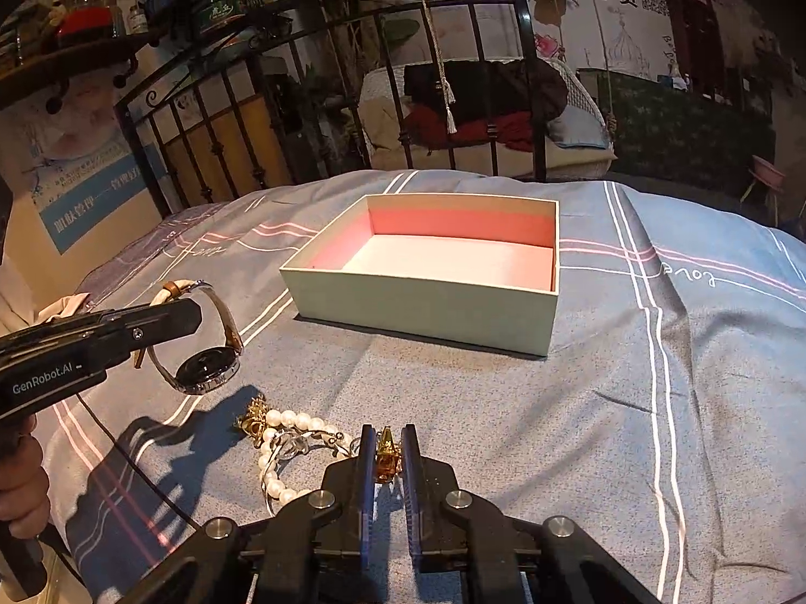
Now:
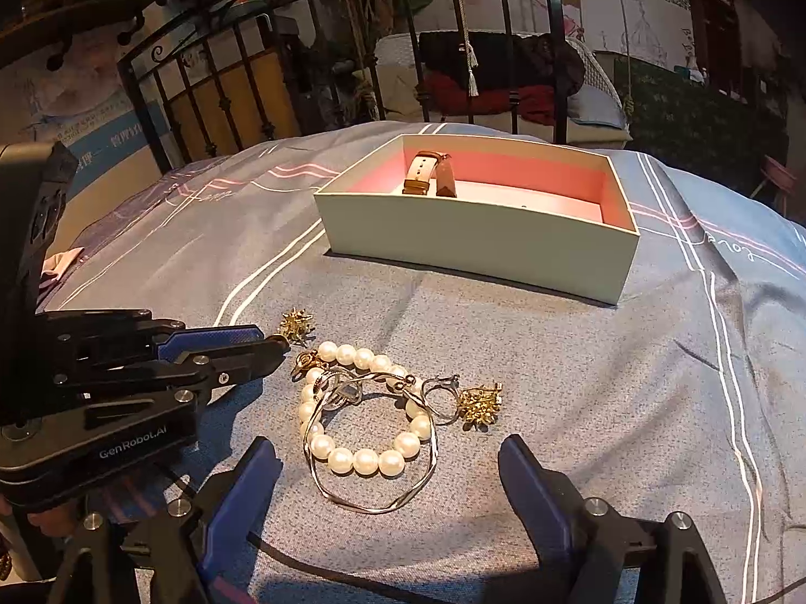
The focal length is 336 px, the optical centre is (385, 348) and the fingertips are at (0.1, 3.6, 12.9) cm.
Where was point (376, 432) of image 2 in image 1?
[318, 476]
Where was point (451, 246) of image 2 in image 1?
[394, 313]
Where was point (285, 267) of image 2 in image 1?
[261, 331]
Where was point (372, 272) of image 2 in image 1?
[330, 337]
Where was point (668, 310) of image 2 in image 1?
[596, 360]
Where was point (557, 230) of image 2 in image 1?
[481, 297]
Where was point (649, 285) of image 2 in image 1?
[585, 333]
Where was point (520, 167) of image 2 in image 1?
[475, 219]
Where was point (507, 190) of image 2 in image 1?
[462, 242]
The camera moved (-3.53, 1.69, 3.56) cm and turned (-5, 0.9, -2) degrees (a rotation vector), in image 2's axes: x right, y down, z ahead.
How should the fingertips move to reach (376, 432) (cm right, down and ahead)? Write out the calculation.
In image 1: (318, 476)
Lens distortion: too large to triangulate
Estimated depth: about 13.1 cm
Right of the camera = (x - centre x) * depth / focal length = (376 - 385) * 13.1 / 336 = -0.4 cm
Down from the camera = (y - centre y) * depth / focal length = (432 - 348) * 13.1 / 336 = 3.3 cm
Offset = (right, down, depth) - fingertips = (-0.4, 3.3, 13.1) - (0.1, 3.6, 12.9) = (-0.5, -0.3, 0.2) cm
Is that point where the fingertips would close? yes
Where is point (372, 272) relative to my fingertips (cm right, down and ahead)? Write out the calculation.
In image 1: (330, 337)
Lens distortion: small
Corrected for the turn = (330, 337) rotated by (5, -0.9, 2) degrees = (325, 305)
Disparity in x = 325 - 372 = -47 px
Pixels from centre = 325 - 385 = -60 px
Depth = (focal length * move right - pixels from centre * move ahead) / disparity = (336 * (-3.53) - (-60) * 3.56) / (-47) = (-1186.08 - (-213.6)) / (-47) = -972.48 / (-47) = 20.7 cm
Right of the camera = (x - centre x) * depth / focal length = (372 - 385) * 20.7 / 336 = -0.8 cm
Down from the camera = (y - centre y) * depth / focal length = (272 - 348) * 20.7 / 336 = -4.7 cm
Offset = (right, down, depth) - fingertips = (-0.8, -4.7, 20.7) - (0.1, 3.6, 12.9) = (-0.9, -8.3, 7.8) cm
Is that point where the fingertips would close? no
